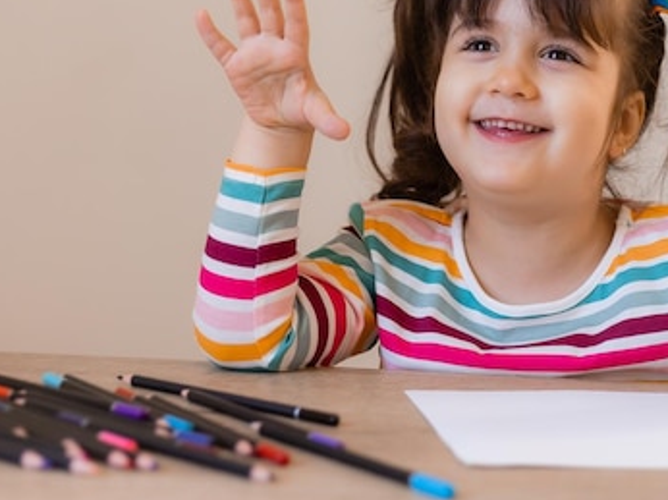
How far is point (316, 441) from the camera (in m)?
0.738
